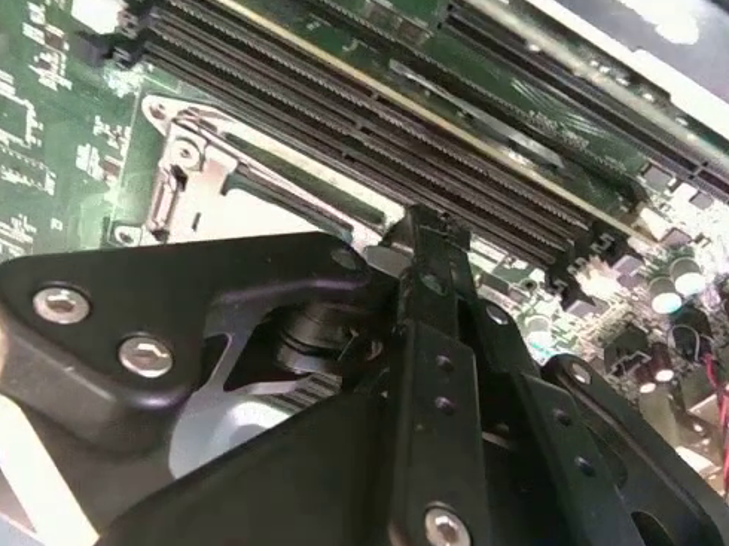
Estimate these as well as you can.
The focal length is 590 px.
whats closer to the camera the point at (249, 209) or the point at (514, 427)
=> the point at (514, 427)
need distance the point at (249, 209) to the point at (542, 423)
Measure in inches.
=> 4.8 inches
is the point at (15, 133) behind the point at (542, 423) depth-wise
Write 1 for yes and 0 for no.
=> 1
Judge whether the point at (421, 307) lies more than 6 inches away from the camera. Write 1 for yes and 0 for no.
=> 0
